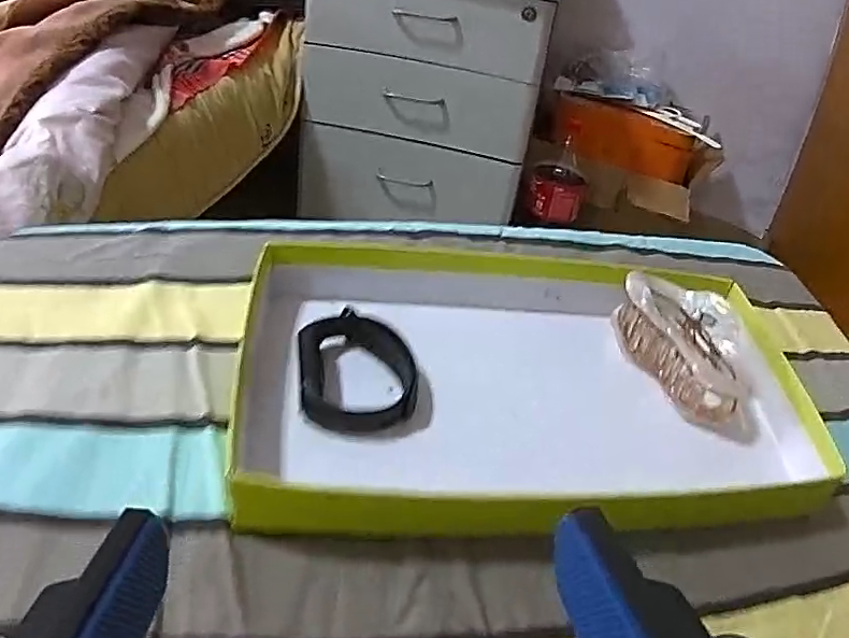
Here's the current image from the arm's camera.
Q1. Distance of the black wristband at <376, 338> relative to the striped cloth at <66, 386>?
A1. It's about 15 cm.

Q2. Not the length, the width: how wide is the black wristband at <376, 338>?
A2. About 5 cm.

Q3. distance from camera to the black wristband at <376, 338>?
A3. About 31 cm.

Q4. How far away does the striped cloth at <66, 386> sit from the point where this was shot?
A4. Around 29 cm.

